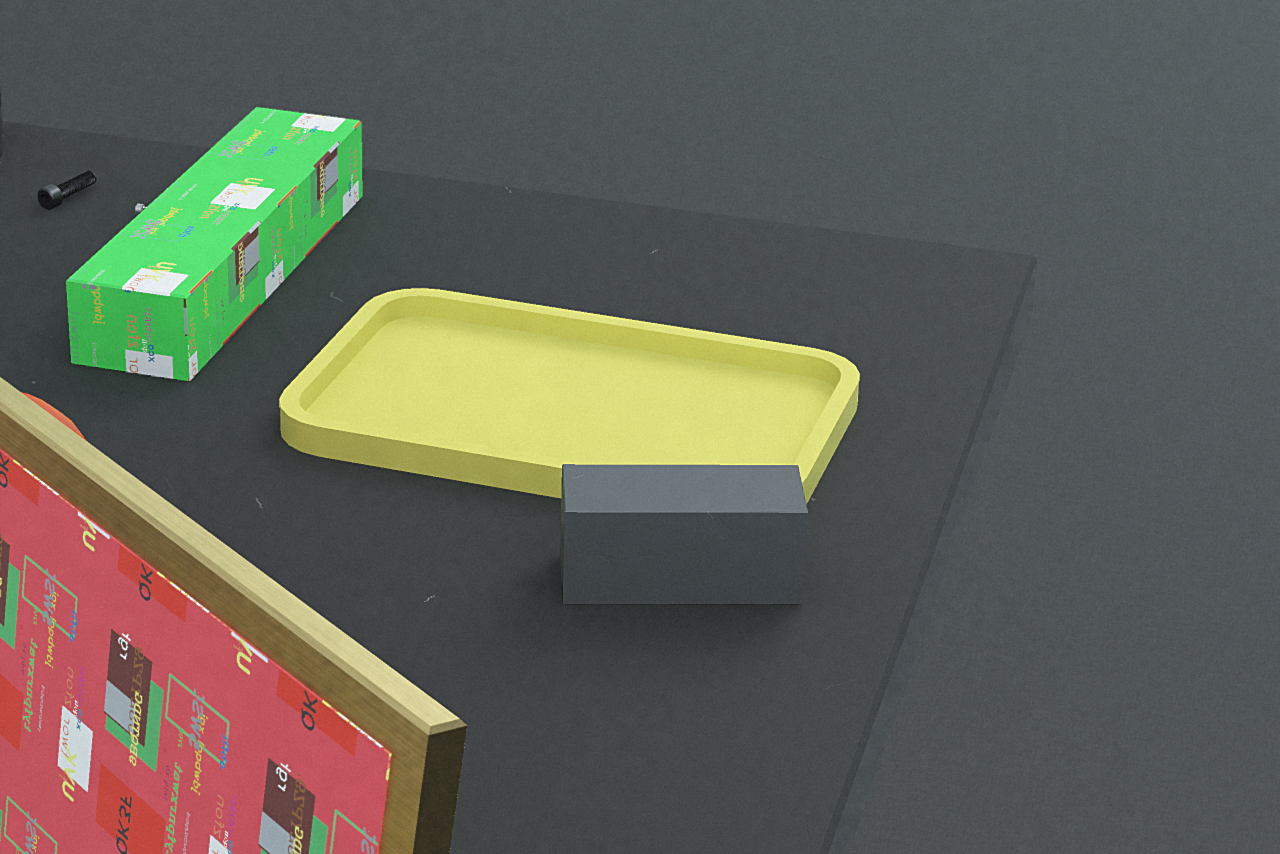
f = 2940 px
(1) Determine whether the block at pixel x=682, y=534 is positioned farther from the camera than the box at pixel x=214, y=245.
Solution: no
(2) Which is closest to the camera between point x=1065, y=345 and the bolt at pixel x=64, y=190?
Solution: the bolt at pixel x=64, y=190
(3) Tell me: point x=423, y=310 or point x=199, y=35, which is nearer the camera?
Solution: point x=423, y=310
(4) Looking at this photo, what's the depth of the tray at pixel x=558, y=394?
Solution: 105.7 cm
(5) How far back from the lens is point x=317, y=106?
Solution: 385.2 cm
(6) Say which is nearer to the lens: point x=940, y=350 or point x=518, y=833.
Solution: point x=518, y=833
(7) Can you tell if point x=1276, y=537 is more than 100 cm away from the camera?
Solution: yes
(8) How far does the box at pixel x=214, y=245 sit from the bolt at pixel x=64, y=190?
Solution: 14.2 cm
